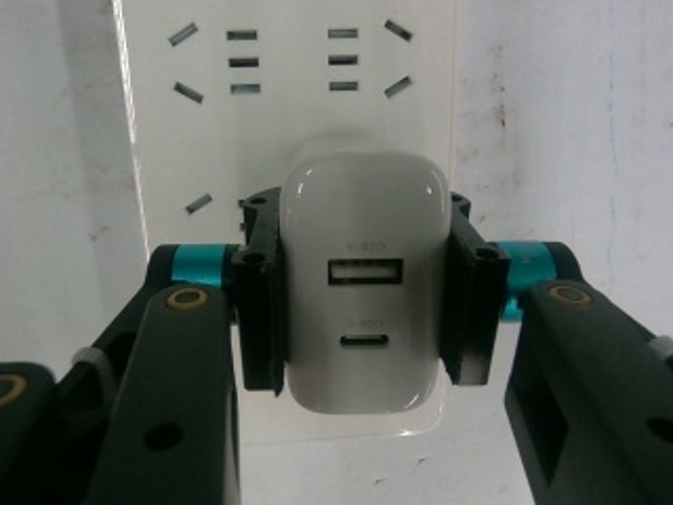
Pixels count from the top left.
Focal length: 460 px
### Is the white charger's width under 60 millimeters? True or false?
true

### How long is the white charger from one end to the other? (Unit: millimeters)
approximately 55 millimeters

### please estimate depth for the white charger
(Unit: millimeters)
approximately 88 millimeters

